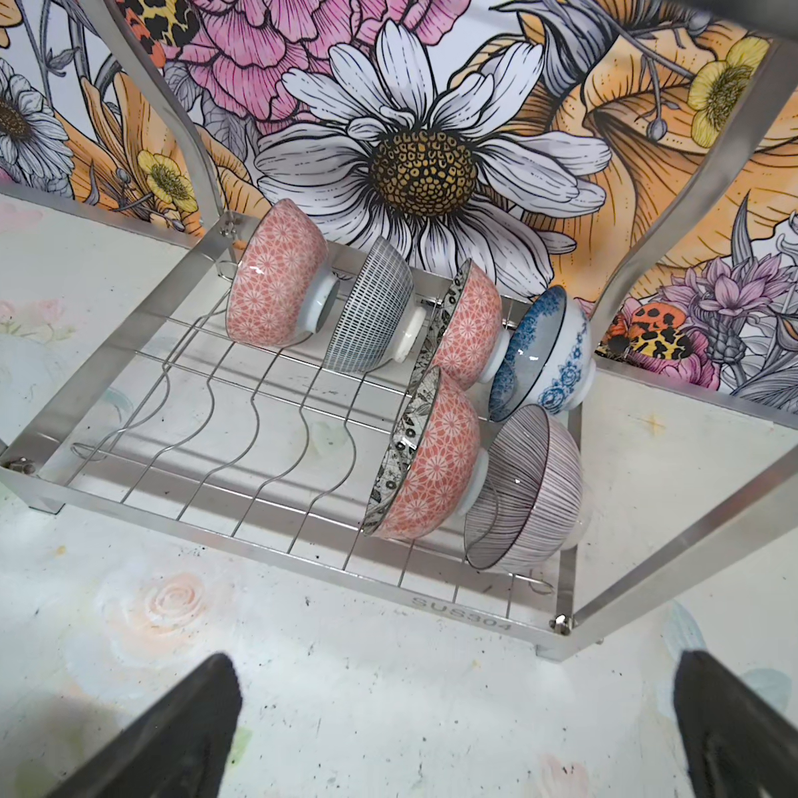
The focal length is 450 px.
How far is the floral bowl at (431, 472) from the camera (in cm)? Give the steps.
Actual size ≈ 9.2 cm
Edge pixels: (407, 539), (462, 392)
Size in the image = √((462 − 407)² + (539 − 392)²) = 157 px
Distance = focal length × actual size / size in the image = 450 × 9.2 / 157 = 26.4 cm
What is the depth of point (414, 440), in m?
0.256
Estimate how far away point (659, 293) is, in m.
0.471
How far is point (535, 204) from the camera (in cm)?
42.5
